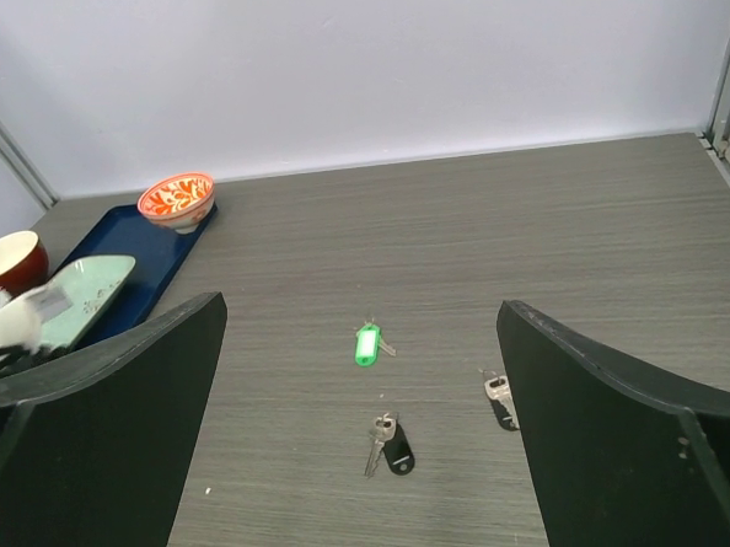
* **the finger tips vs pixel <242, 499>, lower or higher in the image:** higher
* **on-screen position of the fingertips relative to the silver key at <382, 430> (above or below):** above
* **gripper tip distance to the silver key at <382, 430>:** 12 in
